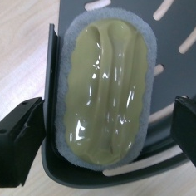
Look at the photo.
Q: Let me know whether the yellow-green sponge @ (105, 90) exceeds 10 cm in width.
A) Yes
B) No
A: B
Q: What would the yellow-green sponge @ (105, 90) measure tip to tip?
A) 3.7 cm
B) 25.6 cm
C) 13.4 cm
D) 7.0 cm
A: C
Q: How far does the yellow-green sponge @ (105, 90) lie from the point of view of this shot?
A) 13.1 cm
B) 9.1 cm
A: A
